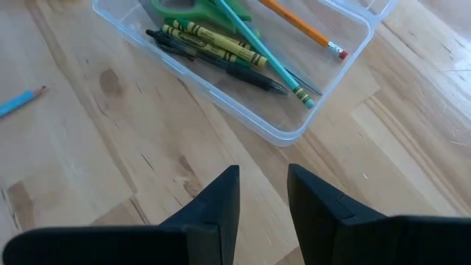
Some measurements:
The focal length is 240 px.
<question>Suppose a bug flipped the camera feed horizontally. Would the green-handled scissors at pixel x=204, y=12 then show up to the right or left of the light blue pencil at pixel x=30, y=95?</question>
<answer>Left.</answer>
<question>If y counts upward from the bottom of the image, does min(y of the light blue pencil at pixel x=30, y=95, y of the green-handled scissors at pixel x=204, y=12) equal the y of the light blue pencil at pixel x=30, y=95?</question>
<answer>Yes.</answer>
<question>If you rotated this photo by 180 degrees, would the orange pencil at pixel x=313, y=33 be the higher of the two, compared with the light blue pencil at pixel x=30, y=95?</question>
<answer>No.</answer>
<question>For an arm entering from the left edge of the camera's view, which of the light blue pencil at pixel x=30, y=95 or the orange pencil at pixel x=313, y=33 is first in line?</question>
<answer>The light blue pencil.</answer>
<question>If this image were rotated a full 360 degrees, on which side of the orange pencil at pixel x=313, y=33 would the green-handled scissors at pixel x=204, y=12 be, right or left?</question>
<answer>Left.</answer>
